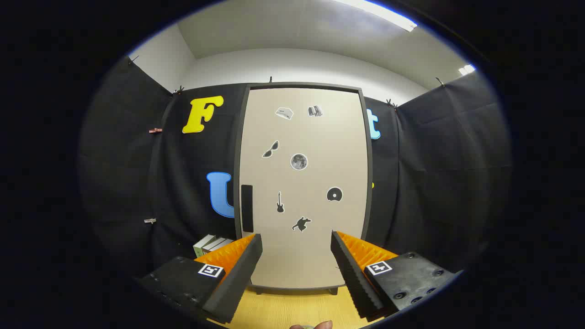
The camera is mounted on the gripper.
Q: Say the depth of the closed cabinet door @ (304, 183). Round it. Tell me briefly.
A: About 14 inches.
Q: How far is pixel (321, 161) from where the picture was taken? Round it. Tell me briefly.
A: Somewhere near 15 inches.
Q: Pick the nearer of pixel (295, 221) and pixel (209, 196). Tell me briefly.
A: Pixel (295, 221) sits closer.
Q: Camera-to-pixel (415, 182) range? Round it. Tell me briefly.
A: It's about 30 inches away.
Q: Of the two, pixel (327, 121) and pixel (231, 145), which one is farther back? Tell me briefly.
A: The farther one is pixel (231, 145).
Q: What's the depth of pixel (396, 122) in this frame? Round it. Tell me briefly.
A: Looks like 36 inches.
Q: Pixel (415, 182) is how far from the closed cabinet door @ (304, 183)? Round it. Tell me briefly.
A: I'd say 34 inches.
